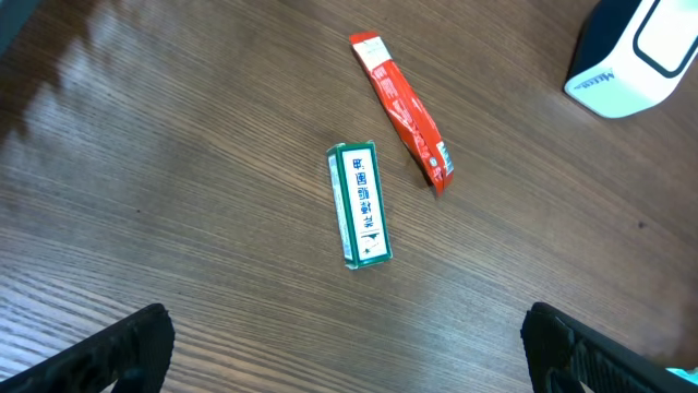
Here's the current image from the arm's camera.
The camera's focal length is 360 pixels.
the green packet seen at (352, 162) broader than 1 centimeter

Yep

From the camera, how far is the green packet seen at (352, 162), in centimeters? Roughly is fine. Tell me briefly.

The depth of the green packet seen at (352, 162) is 27 centimeters.

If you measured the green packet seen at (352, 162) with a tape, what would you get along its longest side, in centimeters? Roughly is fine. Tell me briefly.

At its longest, the green packet seen at (352, 162) measures roughly 9 centimeters.

